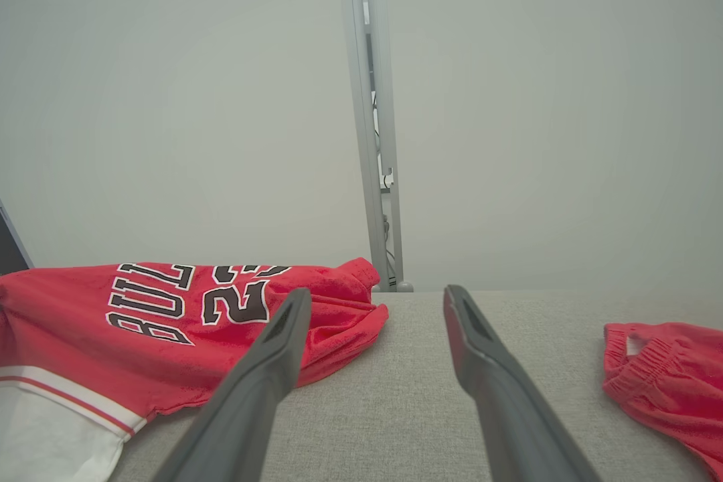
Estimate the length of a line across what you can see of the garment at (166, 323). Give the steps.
Physical size ≈ 13.6 cm
Opposite edges: (163, 263), (172, 412)
Size in the image = √((172 - 163)² + (412 - 263)²) = 149 px
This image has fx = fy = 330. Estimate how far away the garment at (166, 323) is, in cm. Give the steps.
Depth = focal length × physical size / size in the image = 330 × 13.6 / 149 = 30.1 cm
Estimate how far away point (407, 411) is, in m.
0.257
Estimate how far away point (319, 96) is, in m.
0.623
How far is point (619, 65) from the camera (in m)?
0.533
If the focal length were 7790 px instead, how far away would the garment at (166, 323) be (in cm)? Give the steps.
Depth = focal length × physical size / size in the image = 7790 × 13.6 / 149 = 711.0 cm
